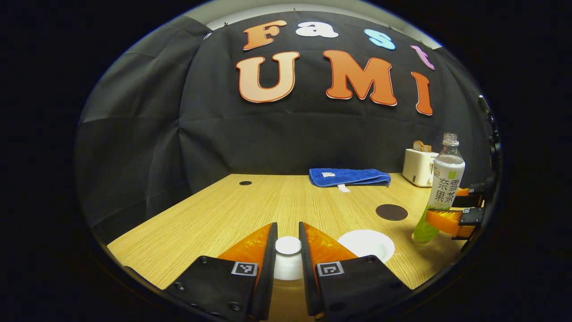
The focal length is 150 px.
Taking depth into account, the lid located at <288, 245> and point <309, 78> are 0.683 m apart.
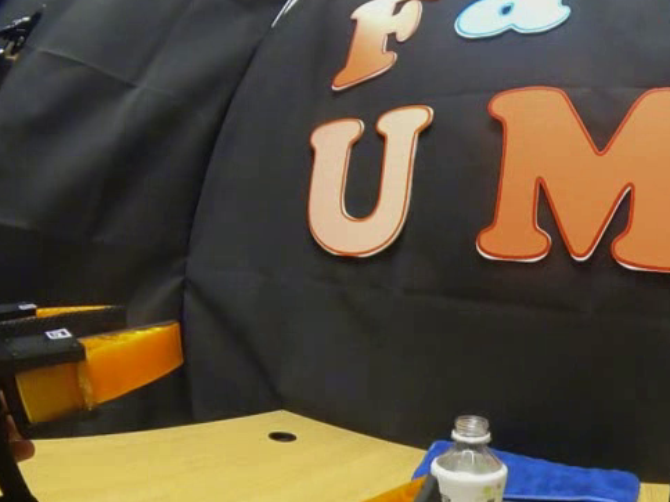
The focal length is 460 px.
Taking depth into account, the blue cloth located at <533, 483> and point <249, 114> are 1.115 m apart.
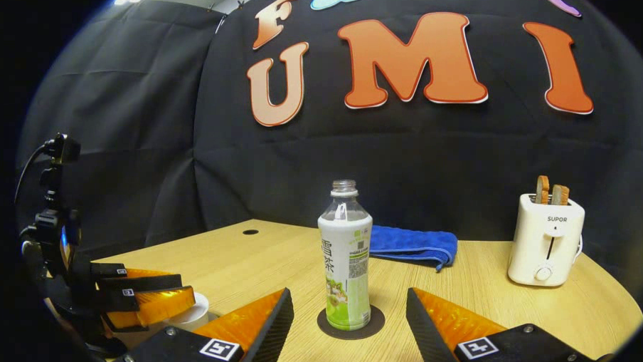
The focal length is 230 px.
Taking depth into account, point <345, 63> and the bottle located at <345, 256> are 0.570 m apart.
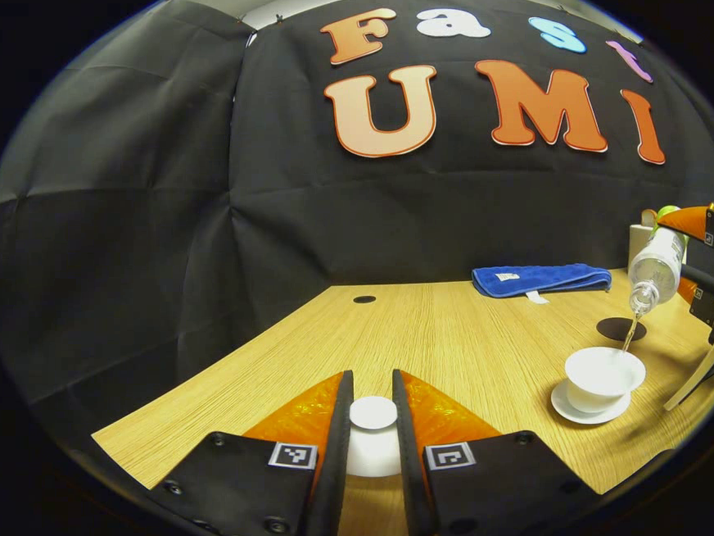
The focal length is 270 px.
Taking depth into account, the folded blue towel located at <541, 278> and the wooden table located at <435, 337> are 0.359 m apart.
